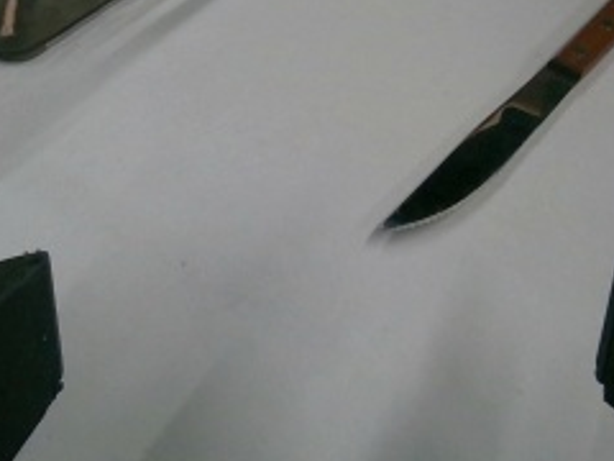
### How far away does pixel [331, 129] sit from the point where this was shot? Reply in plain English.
0.188 meters or so.

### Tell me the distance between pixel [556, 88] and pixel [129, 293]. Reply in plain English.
I'd say 0.164 meters.

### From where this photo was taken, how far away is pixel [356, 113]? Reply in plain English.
Approximately 0.194 meters.

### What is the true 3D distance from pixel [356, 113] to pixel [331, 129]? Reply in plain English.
Around 0.013 meters, point to point.

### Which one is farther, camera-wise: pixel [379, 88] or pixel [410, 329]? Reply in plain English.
Pixel [379, 88] lies farther out.

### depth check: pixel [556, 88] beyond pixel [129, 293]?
yes

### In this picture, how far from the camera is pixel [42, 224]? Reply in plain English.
About 0.152 meters.

